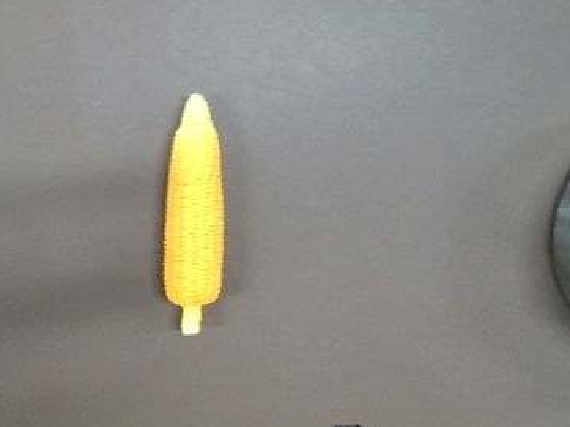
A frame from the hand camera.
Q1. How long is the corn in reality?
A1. ~8.3 inches

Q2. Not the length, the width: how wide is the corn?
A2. ~2.0 inches

